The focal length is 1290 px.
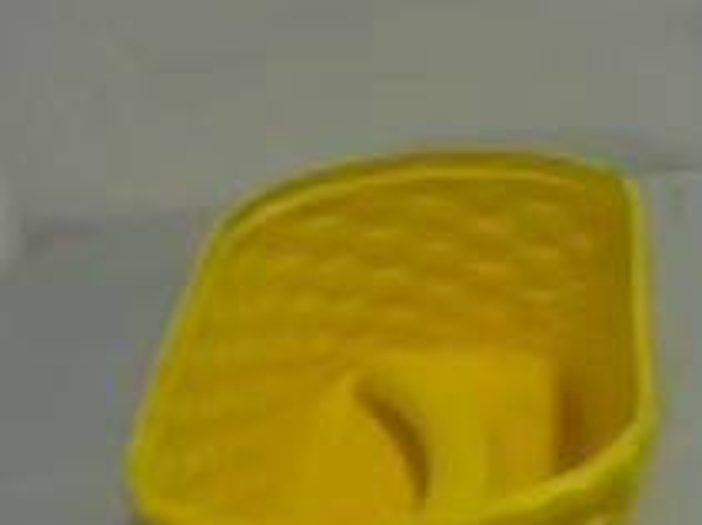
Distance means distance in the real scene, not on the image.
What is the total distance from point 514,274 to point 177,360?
17.8cm

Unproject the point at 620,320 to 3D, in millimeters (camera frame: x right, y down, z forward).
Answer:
(112, 24, 527)

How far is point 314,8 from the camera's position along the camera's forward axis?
0.735 metres

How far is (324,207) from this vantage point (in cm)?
60.6

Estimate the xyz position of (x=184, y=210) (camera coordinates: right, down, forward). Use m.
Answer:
(-0.107, -0.034, 0.822)

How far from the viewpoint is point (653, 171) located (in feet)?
2.465

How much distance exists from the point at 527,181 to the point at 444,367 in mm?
110

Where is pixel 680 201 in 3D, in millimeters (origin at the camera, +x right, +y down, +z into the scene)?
(188, -36, 723)

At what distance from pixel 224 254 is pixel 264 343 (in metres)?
0.050

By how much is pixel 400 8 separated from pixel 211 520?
379 mm

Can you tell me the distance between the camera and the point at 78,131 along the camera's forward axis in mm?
803

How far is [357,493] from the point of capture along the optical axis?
598 mm

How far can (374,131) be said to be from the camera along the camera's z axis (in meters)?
0.773

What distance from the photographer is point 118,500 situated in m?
0.629

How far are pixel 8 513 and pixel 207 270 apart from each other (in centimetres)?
18.2

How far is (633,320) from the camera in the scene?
1.553 ft

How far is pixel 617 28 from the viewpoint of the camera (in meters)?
0.711

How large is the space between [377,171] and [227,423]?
13.6 cm
